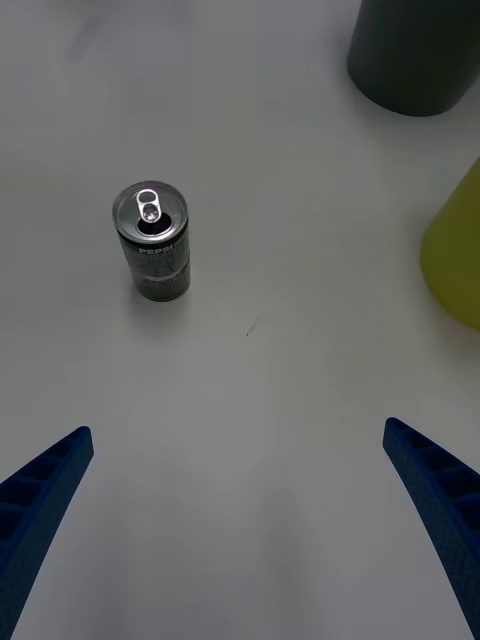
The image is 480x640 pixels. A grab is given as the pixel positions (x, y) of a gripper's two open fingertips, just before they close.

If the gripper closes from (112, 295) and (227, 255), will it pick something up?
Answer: No

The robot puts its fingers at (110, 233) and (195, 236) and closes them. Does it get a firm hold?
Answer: Yes

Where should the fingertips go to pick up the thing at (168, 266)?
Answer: [[103, 239], [201, 230]]

